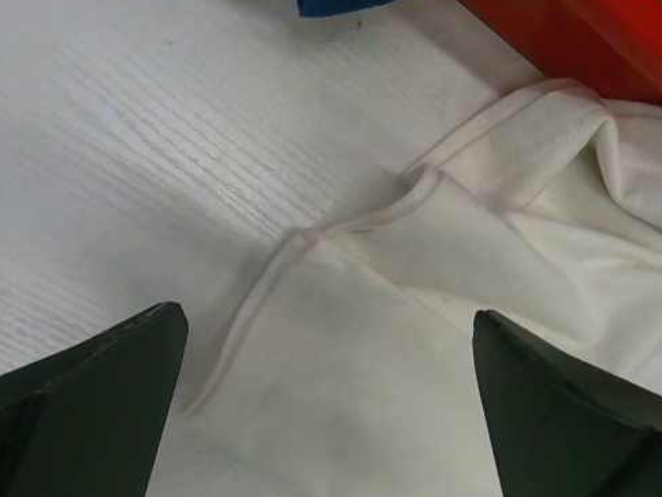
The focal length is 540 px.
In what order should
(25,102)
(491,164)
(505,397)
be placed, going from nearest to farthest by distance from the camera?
(505,397) < (25,102) < (491,164)

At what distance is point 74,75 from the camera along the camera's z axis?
189 mm

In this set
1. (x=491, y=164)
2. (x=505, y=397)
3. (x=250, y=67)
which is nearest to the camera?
(x=505, y=397)

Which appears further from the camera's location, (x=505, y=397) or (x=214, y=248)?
(x=214, y=248)

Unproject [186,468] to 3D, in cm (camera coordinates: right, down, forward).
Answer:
(-5.6, 8.5, 20.8)

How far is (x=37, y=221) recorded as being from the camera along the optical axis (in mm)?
188

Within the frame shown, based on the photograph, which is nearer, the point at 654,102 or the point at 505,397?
the point at 505,397

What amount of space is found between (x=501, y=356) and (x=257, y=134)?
0.421 ft

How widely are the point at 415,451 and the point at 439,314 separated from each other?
6.1 cm

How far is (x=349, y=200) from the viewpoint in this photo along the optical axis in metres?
0.220

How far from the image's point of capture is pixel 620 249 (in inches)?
9.92

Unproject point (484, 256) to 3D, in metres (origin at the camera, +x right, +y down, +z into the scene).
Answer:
(0.065, 0.004, 0.227)

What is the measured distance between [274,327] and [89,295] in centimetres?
6.9

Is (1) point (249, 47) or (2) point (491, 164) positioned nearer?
(1) point (249, 47)

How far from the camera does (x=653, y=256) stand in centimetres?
25.7

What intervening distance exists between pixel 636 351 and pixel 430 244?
0.130m

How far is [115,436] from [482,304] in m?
0.172

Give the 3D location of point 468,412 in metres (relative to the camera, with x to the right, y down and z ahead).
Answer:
(0.062, 0.075, 0.241)

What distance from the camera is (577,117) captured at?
20.6cm

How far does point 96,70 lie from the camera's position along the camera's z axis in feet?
0.626

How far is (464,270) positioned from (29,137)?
0.173 meters

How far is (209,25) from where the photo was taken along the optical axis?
0.201 meters

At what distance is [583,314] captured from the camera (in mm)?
255
